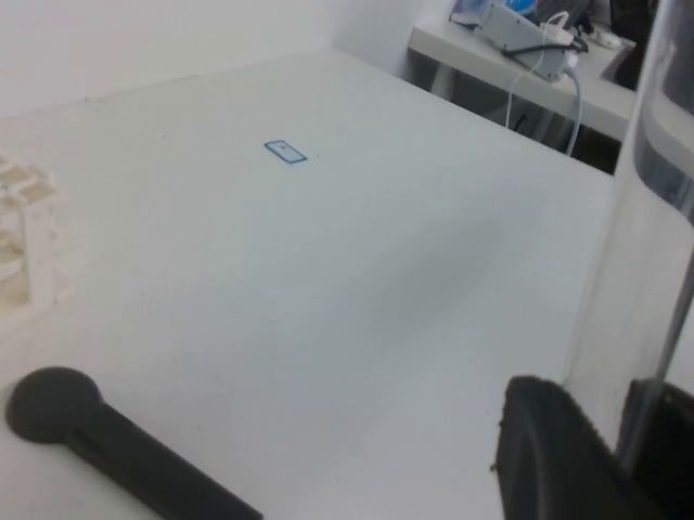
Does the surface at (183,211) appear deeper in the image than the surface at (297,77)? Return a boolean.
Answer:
False
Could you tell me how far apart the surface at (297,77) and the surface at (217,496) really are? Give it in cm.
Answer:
58.6
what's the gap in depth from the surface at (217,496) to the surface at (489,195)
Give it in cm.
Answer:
33.8
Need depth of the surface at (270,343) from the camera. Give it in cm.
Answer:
41.4
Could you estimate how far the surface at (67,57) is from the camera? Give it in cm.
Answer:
57.9
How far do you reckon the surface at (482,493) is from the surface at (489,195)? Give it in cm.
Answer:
35.4
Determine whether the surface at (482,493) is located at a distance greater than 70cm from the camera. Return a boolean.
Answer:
False
